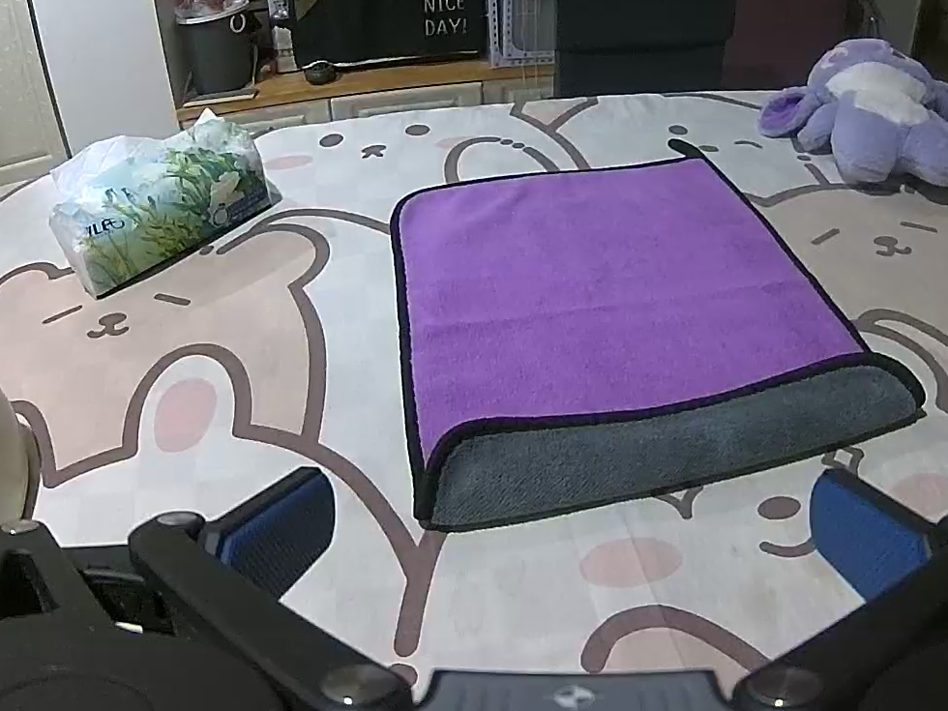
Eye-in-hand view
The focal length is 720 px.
Input: Which of the grey underside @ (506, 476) or the purple plush toy leaves more empty space between itself and the top of the image?
Output: The grey underside.
Input: Relative to the purple plush toy, is the camera's pointing error a leftward one?
Output: Yes.
Input: Which side of the image centre is crowded by the purple plush toy, left or right?
Output: Right.
Input: Judging sizes from this photo as if everything were the same distance away, would you underestimate or overestimate the size of the grey underside relative to the purple plush toy?
Output: Overestimate.
Input: Towing the purple plush toy and the grey underside away from the lens together, is the purple plush toy the trailing one?
Output: No.
Input: Starting a slow upward pan at the bottom of the picture, which would a viewer see before the other: the purple plush toy or the grey underside?
Output: The grey underside.
